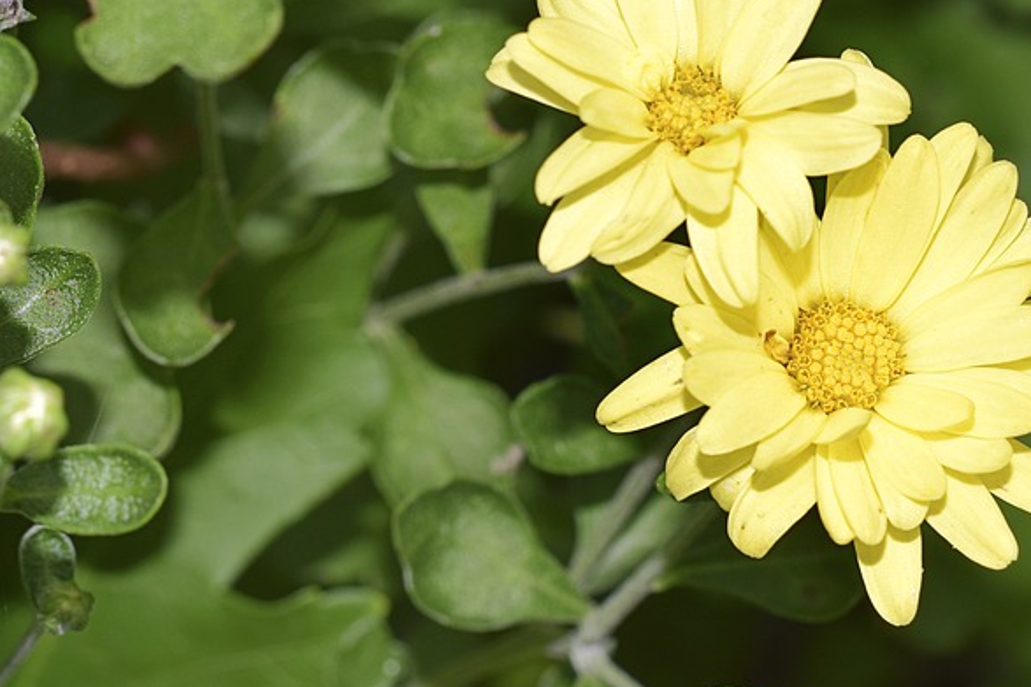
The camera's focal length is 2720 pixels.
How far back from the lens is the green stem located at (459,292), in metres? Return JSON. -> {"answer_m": 0.245}
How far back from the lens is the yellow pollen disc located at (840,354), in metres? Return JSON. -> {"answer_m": 0.222}
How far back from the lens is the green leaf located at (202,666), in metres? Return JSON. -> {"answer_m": 0.251}
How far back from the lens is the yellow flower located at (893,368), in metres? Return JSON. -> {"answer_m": 0.223}
